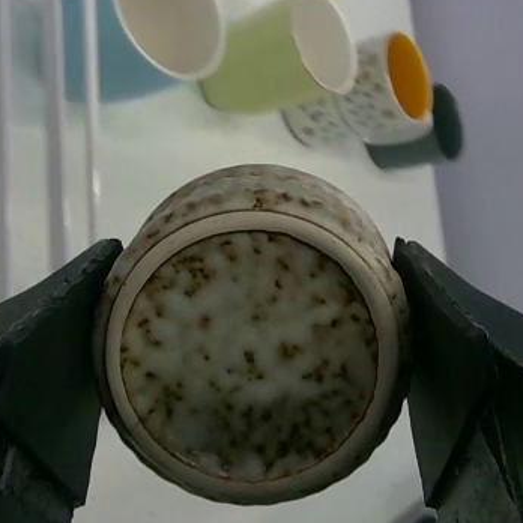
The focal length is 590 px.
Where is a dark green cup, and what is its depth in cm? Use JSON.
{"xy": [436, 148], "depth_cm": 64.5}
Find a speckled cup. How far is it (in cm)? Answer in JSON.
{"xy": [253, 323], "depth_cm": 11.0}
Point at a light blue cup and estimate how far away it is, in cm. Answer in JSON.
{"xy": [160, 12], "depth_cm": 36.9}
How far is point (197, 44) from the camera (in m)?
0.367
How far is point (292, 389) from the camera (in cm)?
11.0
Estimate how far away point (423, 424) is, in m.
0.112
